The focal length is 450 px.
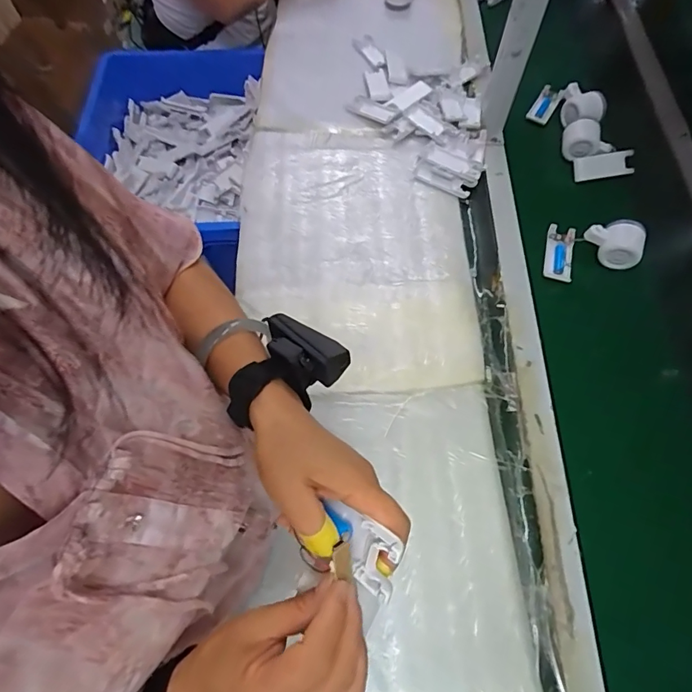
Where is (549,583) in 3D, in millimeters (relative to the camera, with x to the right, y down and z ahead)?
(229, 267, 504)

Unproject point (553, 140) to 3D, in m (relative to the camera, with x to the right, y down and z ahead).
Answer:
(0.376, -0.374, 0.811)

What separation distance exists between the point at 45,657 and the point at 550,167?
91.7 cm

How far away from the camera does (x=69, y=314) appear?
0.23 meters

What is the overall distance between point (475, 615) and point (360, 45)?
3.311 ft

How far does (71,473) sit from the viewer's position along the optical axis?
224 mm

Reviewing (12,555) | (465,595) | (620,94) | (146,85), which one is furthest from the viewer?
(146,85)

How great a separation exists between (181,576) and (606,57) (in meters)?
1.26

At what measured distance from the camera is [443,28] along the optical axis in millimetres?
927

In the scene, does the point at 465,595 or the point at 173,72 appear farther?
the point at 173,72

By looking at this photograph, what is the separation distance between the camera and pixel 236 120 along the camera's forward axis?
1.01 metres

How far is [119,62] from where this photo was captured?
3.346ft

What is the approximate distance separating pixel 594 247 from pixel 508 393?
281mm

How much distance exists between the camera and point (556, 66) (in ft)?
3.46

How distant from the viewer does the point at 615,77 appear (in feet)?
3.18

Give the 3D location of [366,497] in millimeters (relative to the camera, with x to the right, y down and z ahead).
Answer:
(13, 97, 287)

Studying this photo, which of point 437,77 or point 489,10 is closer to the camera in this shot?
point 437,77

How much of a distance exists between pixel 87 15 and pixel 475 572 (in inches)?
86.70

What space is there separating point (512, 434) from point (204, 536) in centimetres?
41.6

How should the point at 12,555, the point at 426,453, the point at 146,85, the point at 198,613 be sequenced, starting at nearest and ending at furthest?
the point at 12,555 < the point at 198,613 < the point at 426,453 < the point at 146,85

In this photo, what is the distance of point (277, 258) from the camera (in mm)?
685

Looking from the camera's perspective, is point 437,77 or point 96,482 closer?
point 96,482

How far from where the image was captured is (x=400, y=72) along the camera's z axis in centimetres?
85.7
